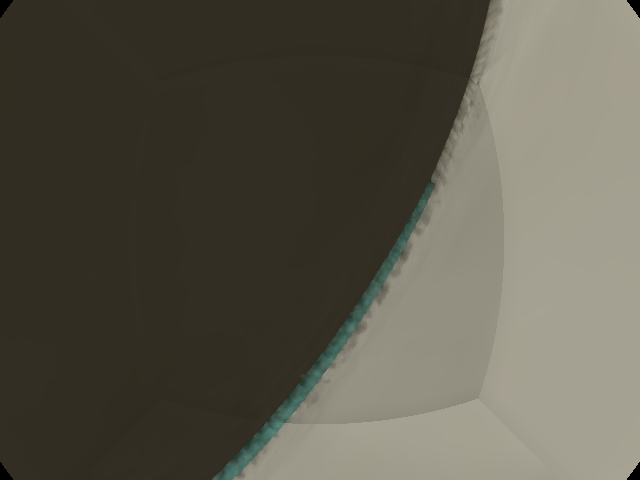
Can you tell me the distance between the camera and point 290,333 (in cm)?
37.1

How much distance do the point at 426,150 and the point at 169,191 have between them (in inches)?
35.44

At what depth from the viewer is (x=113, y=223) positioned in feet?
0.196

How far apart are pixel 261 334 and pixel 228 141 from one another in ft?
0.729

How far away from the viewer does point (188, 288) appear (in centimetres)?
11.2

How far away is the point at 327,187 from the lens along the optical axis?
0.664 ft

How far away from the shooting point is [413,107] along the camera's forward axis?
12.55 inches

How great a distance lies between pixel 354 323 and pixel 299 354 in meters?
1.202

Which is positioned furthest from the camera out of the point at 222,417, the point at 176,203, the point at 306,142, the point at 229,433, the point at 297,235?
the point at 229,433

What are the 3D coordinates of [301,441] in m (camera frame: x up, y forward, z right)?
(-0.139, 0.119, -0.013)

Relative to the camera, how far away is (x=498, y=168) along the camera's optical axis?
0.210ft

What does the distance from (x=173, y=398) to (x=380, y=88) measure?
13.20 inches

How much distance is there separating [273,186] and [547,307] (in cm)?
13.6

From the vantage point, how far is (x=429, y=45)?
23.3 centimetres

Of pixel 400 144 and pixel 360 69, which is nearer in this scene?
pixel 360 69

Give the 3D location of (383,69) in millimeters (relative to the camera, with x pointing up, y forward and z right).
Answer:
(154, 168, 57)

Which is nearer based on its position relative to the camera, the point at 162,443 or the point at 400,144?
the point at 162,443

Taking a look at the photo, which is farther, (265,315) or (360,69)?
(265,315)

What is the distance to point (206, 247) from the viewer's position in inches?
4.37

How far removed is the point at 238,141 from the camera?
9.4cm

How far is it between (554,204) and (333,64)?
0.454 feet

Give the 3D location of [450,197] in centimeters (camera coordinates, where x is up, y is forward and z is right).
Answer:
(4.0, 19.4, 12.2)

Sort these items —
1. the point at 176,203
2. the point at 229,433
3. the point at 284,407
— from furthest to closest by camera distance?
the point at 284,407 → the point at 229,433 → the point at 176,203
